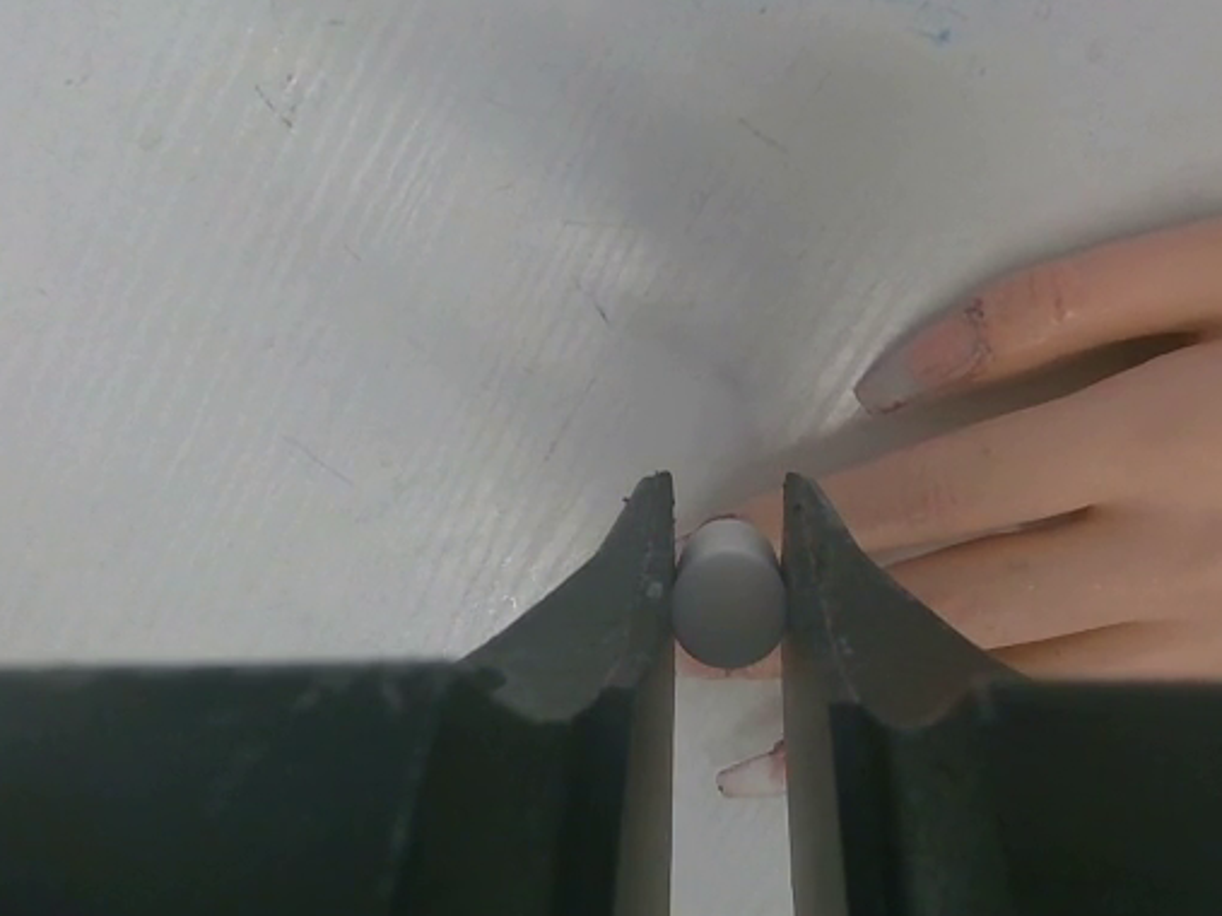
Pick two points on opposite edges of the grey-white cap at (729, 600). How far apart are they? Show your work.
True span ≈ 1.9 cm
Edge pixels: (729, 519), (729, 668)
Apparent span = 668 − 519 = 149 px
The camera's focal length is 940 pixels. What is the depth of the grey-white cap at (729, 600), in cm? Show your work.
Depth = focal length × true span ÷ apparent span = 940 × 1.9 ÷ 149 = 12.0 cm
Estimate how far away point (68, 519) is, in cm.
17.5
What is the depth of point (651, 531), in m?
0.116
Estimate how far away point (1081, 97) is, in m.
0.169
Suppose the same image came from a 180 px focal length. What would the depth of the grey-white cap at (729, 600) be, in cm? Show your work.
Depth = focal length × true span ÷ apparent span = 180 × 1.9 ÷ 149 = 2.3 cm
